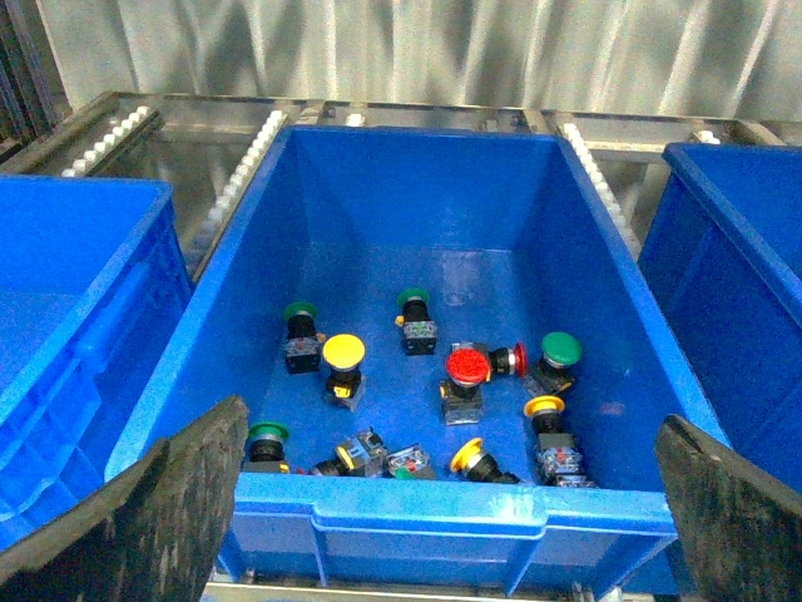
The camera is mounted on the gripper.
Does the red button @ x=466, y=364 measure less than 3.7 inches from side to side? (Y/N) Y
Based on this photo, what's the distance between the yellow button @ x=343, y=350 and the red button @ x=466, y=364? ~4.6 inches
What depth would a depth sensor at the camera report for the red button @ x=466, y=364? ~18.4 inches
